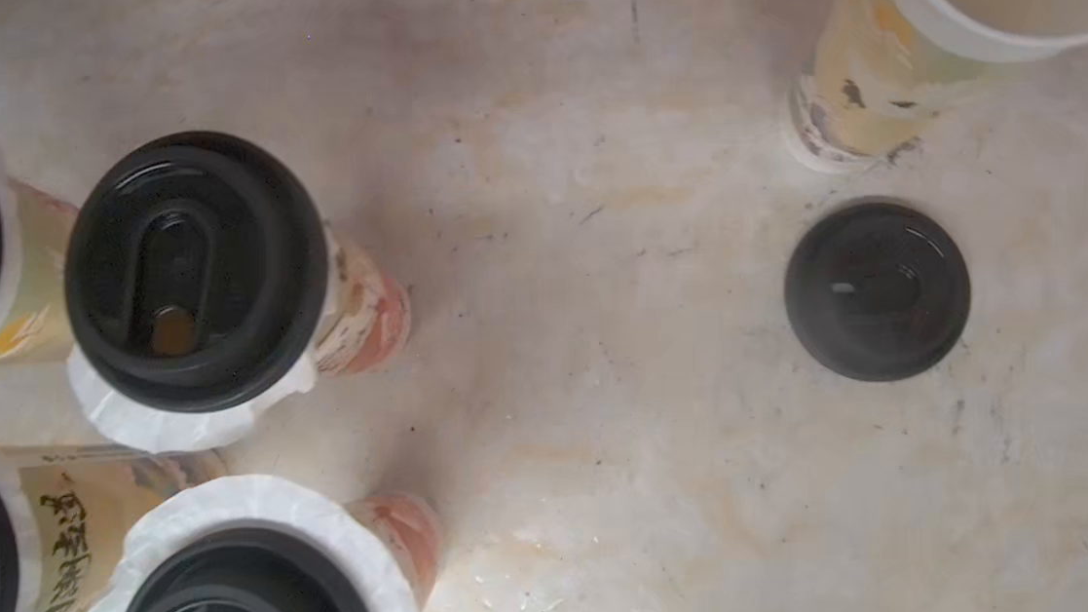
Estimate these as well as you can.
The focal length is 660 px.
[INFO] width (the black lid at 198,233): 83 mm.
